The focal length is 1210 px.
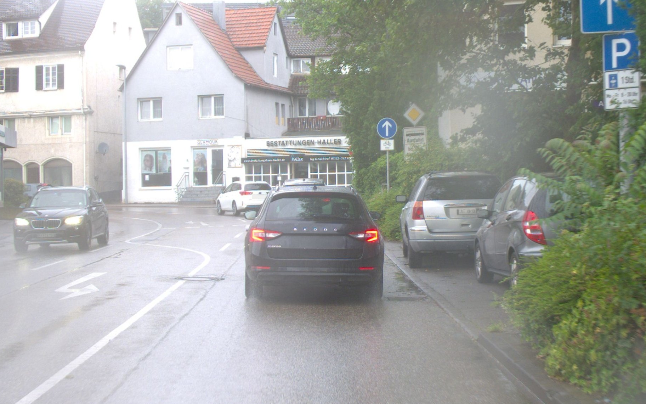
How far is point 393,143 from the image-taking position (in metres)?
35.3

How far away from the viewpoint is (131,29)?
3051 inches

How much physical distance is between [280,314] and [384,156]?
29.7 m

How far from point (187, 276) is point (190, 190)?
168ft

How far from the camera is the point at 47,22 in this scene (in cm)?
7448

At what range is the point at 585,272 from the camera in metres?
9.15

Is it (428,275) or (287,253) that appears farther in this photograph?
(428,275)

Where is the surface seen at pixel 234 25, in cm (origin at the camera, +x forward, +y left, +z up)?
(7435, 544, 1074)

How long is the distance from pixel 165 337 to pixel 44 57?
6450 centimetres

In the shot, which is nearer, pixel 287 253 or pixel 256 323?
pixel 256 323

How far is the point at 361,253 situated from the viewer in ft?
47.4

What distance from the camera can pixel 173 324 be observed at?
1299cm

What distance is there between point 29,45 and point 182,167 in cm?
1274

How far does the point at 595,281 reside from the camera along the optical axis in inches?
358

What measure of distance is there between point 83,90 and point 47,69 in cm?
292

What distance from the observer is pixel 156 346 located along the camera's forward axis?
11.4 m

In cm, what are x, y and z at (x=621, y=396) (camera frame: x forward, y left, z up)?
(789, -194, -125)

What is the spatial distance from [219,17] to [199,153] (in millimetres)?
8738

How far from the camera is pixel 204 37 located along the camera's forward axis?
69.9 meters

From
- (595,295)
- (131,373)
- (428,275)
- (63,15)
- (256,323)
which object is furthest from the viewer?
(63,15)

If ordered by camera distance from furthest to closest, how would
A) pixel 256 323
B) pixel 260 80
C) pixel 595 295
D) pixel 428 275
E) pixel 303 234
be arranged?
pixel 260 80, pixel 428 275, pixel 303 234, pixel 256 323, pixel 595 295

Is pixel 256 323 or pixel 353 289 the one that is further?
pixel 353 289

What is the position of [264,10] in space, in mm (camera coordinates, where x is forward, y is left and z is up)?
(75420, 3626, 11817)
